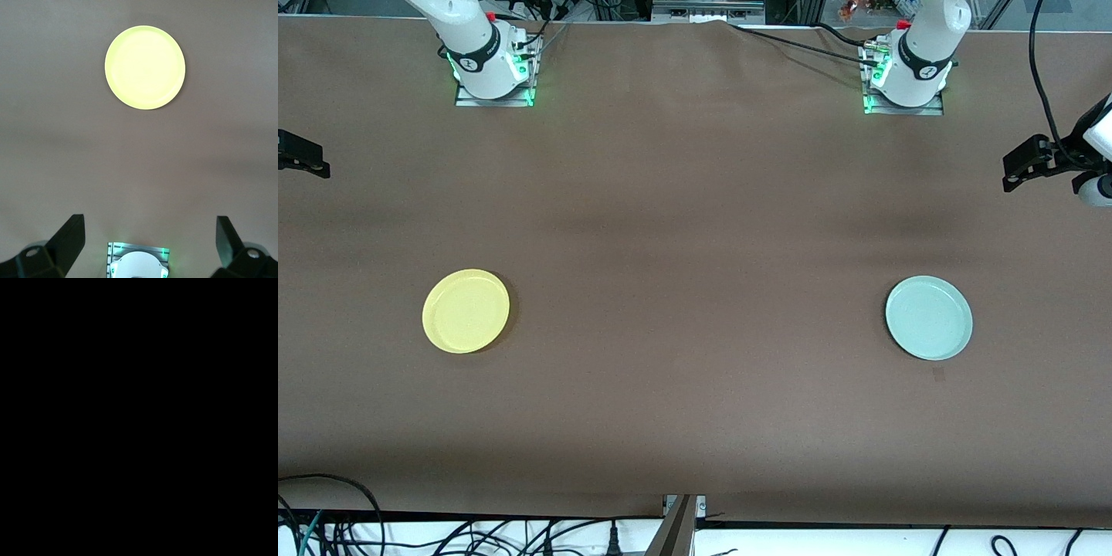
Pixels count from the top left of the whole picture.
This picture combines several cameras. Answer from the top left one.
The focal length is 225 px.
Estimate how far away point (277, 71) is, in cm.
52.1
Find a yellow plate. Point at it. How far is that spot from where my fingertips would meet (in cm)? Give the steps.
Where the fingertips would meet: at (153, 221), depth ≈ 16.4 cm
Yellow plate: at (145, 67), depth ≈ 52.4 cm
Ahead = object depth − fingertip depth = 52.4 − 16.4 = 36.0 cm
Right of the fingertips ≈ -4.1 cm
Down from the fingertips ≈ -22.9 cm
Total distance = √(ahead² + right² + down²) = √(36.0² + (-4.1)² + (-22.9)²) = 42.9 cm
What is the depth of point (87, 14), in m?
0.494
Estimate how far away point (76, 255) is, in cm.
13.9
